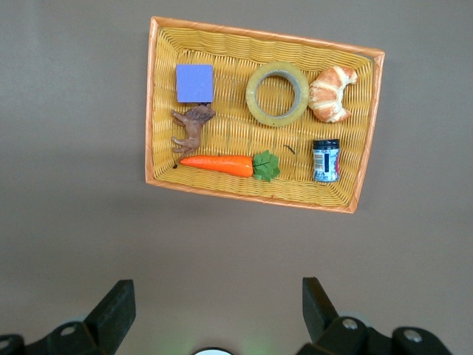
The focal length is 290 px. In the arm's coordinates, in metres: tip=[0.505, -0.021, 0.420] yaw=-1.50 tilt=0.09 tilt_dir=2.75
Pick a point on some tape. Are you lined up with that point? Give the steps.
Tape: pixel (284, 69)
Where the gripper would land: (238, 170)
Gap right in the image ≈ 0.080 m
Gap up in the image ≈ 0.174 m
Image right, in the arm's axes = (cos(yaw), sin(yaw)) = (cos(-1.50), sin(-1.50)) = (0.071, -0.997)
Image up, in the arm's axes = (-sin(yaw), cos(yaw)) = (0.997, 0.071)
Move = gap right × image right + gap up × image up = 0.080 × (0.071, -0.997) + 0.174 × (0.997, 0.071) = (0.179, -0.067) m
New position = tip + move = (0.505, -0.021) + (0.179, -0.067) = (0.684, -0.088) m
Length of the move = √(0.179² + (-0.067)²) = 0.191 m
Lined up (within 0.02 m)? 0.191 ≥ 0.02, so no
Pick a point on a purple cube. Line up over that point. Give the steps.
Purple cube: pixel (194, 78)
Where the gripper would land: (238, 170)
Gap right in the image ≈ -0.071 m
Gap up in the image ≈ 0.161 m
Image right, in the arm's axes = (cos(yaw), sin(yaw)) = (cos(-1.50), sin(-1.50)) = (0.071, -0.997)
Image up, in the arm's axes = (-sin(yaw), cos(yaw)) = (0.997, 0.071)
Move = gap right × image right + gap up × image up = -0.071 × (0.071, -0.997) + 0.161 × (0.997, 0.071) = (0.155, 0.082) m
New position = tip + move = (0.505, -0.021) + (0.155, 0.082) = (0.660, 0.061) m
Length of the move = √(0.155² + 0.082²) = 0.175 m
Lined up already (within 0.02 m)? 0.175 ≥ 0.02, so no
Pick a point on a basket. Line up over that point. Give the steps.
Basket: pixel (235, 51)
Where the gripper would land: (238, 170)
Gap right in the image ≈ -0.004 m
Gap up in the image ≈ 0.211 m
Image right, in the arm's axes = (cos(yaw), sin(yaw)) = (cos(-1.50), sin(-1.50)) = (0.071, -0.997)
Image up, in the arm's axes = (-sin(yaw), cos(yaw)) = (0.997, 0.071)
Move = gap right × image right + gap up × image up = -0.004 × (0.071, -0.997) + 0.211 × (0.997, 0.071) = (0.210, 0.019) m
New position = tip + move = (0.505, -0.021) + (0.210, 0.019) = (0.715, -0.002) m
Length of the move = √(0.210² + 0.019²) = 0.211 m
Lined up already (within 0.02 m)? 0.211 ≥ 0.02, so no
